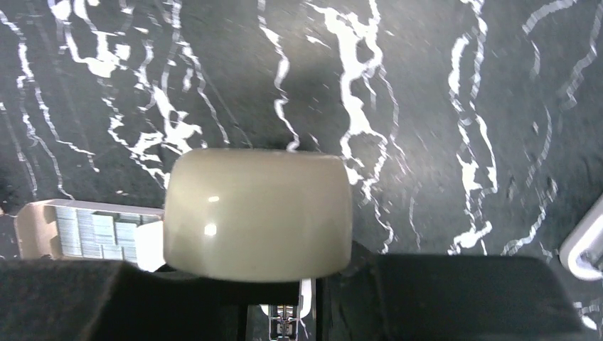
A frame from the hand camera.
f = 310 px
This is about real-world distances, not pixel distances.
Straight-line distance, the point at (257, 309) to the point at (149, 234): 8 cm.
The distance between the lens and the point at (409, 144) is 17 cm.
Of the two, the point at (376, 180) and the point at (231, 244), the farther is the point at (376, 180).
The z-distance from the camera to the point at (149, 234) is 17 cm.
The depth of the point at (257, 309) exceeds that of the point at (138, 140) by 3 cm.
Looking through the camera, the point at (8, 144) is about 18 cm away.
